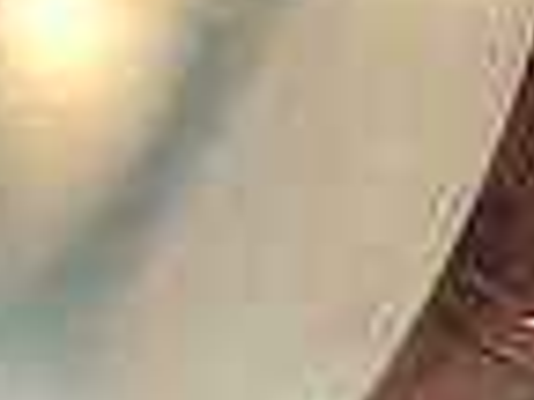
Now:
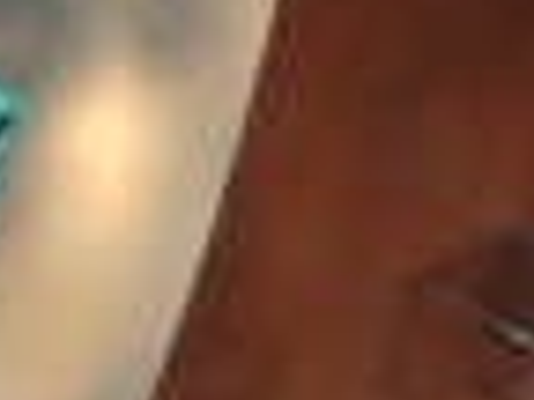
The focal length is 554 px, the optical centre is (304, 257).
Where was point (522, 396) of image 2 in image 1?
[481, 333]
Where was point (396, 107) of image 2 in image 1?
hidden
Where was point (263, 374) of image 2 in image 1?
hidden
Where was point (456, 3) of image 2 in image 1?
out of view
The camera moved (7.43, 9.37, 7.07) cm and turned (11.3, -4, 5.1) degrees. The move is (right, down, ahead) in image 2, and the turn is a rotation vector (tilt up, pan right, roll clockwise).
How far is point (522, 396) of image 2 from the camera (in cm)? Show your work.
Same point in image 1: (481, 333)
Lens distortion: too large to triangulate
Depth ≈ 153.2 cm
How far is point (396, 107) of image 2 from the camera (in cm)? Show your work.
Same point in image 1: hidden, so can't triangulate
Depth ≈ 100.7 cm
